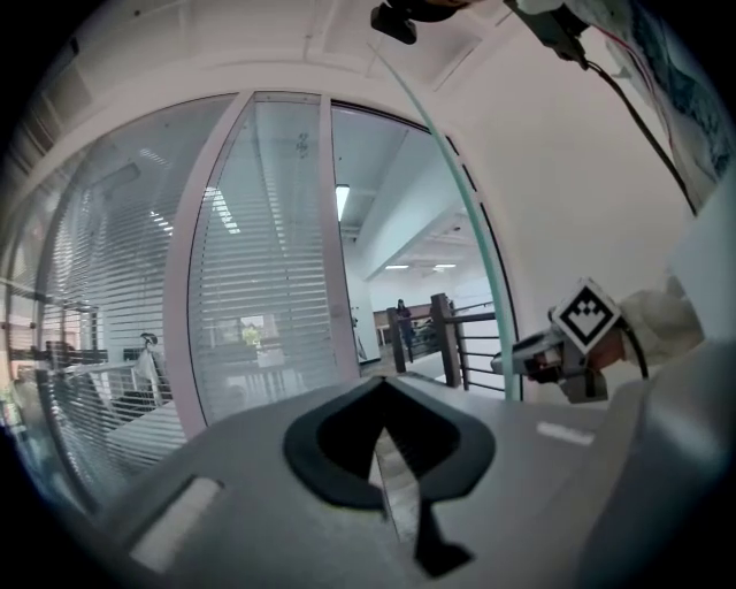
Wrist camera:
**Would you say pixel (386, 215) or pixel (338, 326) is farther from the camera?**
Pixel (386, 215) is deeper.

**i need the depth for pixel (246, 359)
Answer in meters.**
That's 0.325 meters.

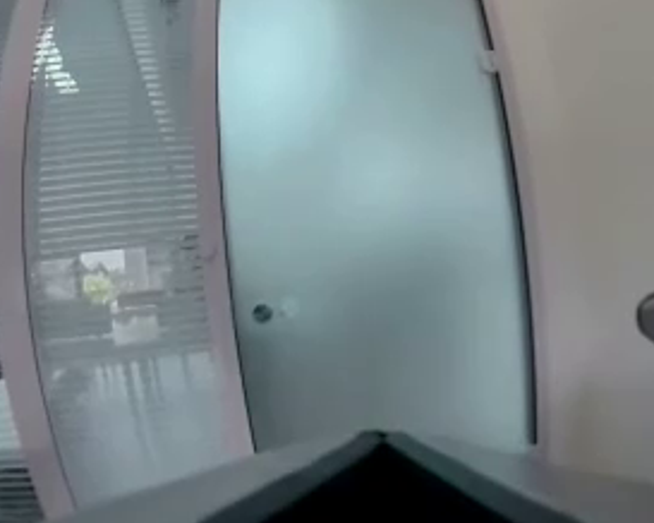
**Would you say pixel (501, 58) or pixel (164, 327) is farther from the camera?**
Pixel (501, 58) is deeper.

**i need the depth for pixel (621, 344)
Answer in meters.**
That's 0.844 meters.

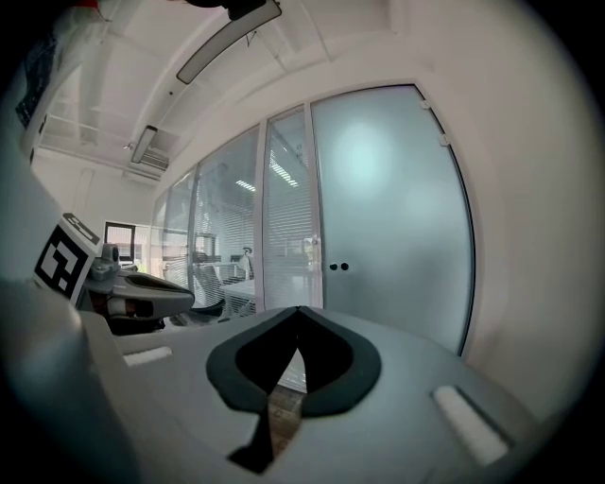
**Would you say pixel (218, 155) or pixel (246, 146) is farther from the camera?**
Pixel (218, 155) is deeper.

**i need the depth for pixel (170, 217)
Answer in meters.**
That's 1.687 meters.

